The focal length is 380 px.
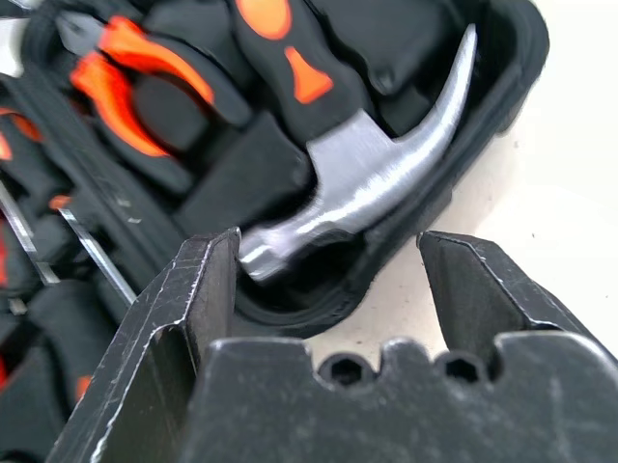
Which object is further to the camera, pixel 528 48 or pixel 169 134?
pixel 169 134

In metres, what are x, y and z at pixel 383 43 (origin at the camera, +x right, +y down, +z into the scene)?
(0.027, -0.064, 0.131)

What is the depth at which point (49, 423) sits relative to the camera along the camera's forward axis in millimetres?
140

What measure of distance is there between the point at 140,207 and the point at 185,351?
10.4 cm

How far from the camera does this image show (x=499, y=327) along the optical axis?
0.070 metres

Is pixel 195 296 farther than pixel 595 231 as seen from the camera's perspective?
No

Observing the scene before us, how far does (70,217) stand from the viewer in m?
0.167

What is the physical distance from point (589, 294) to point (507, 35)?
0.082 meters

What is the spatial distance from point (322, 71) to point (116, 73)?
10.6 cm

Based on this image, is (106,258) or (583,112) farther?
(106,258)

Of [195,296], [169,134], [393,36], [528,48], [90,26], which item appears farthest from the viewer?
[90,26]

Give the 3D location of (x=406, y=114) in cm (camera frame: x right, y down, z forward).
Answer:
(3.3, -3.8, 12.5)

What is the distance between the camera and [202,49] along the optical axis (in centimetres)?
15.8

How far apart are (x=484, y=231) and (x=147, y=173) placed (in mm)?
130

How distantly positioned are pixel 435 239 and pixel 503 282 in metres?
0.038

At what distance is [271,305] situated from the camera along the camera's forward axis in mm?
127

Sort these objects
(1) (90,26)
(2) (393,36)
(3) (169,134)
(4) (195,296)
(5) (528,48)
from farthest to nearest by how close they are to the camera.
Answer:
1. (1) (90,26)
2. (3) (169,134)
3. (2) (393,36)
4. (5) (528,48)
5. (4) (195,296)

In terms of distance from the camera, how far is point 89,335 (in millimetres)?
145

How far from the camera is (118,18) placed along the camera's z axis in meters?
0.185

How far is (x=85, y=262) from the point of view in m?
0.160

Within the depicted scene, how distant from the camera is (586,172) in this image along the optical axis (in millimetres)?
123

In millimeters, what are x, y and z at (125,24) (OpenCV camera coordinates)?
(-84, -97, 178)

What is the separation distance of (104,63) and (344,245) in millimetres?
147
